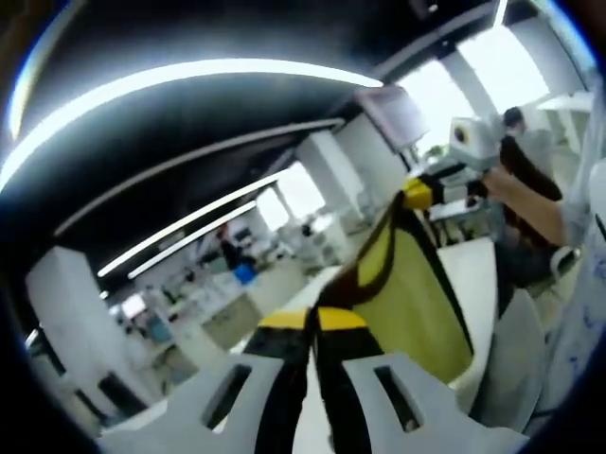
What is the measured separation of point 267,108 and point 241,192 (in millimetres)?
2903

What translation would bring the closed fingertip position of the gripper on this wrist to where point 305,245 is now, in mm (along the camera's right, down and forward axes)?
(-66, 271, 2543)

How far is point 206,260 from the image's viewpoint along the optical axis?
18.337 feet

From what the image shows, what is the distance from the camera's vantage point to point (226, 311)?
4160 millimetres

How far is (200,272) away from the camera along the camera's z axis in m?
5.66

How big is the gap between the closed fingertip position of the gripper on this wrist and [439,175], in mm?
247

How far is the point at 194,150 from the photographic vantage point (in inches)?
94.18

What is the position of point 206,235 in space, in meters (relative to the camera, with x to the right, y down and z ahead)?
(-3.392, 0.485, 5.991)

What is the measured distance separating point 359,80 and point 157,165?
3.32 meters

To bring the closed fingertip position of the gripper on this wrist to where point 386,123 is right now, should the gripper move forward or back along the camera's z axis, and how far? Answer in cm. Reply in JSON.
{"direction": "forward", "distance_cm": 62.9}

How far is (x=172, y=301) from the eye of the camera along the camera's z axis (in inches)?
178.64

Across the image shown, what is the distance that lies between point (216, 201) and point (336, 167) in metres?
3.23

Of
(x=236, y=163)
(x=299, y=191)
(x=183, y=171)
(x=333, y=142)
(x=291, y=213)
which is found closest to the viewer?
(x=183, y=171)

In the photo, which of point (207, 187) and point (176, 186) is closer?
point (176, 186)

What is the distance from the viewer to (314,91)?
331.8 cm

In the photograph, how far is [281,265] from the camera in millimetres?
2722

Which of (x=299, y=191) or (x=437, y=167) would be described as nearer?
(x=437, y=167)

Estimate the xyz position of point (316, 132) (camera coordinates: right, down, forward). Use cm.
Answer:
(15.1, -215.3, 459.7)

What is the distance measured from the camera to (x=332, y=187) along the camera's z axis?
188.11 inches

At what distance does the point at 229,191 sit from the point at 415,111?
5.09 m

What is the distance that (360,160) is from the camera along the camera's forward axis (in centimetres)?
513.0

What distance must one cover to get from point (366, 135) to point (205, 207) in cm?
456.1

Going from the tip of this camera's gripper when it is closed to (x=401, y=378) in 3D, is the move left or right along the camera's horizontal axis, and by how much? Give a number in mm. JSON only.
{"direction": "right", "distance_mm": 32}

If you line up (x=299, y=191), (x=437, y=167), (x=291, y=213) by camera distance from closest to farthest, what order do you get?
(x=437, y=167), (x=299, y=191), (x=291, y=213)

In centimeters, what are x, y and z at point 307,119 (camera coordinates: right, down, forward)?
(-7.4, -230.1, 417.1)

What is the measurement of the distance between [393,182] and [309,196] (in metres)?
2.31
